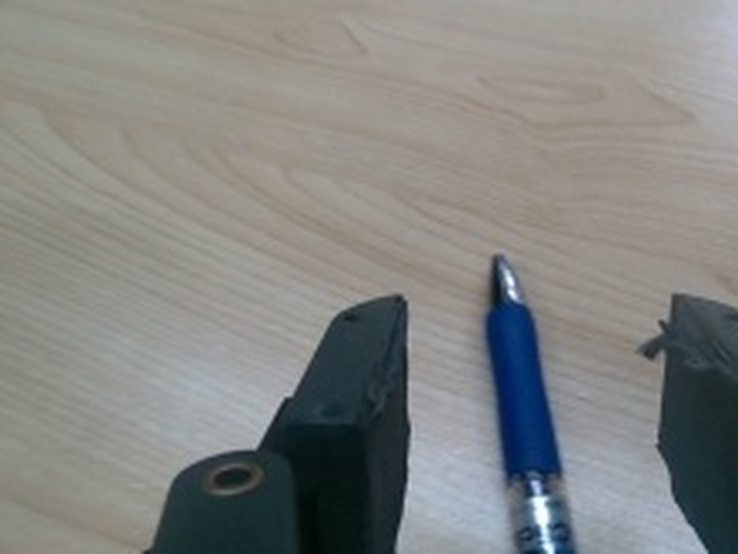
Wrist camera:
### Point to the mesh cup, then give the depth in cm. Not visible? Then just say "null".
null

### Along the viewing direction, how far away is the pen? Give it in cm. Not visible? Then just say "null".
14.4 cm

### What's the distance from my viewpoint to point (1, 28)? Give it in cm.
26.6 cm

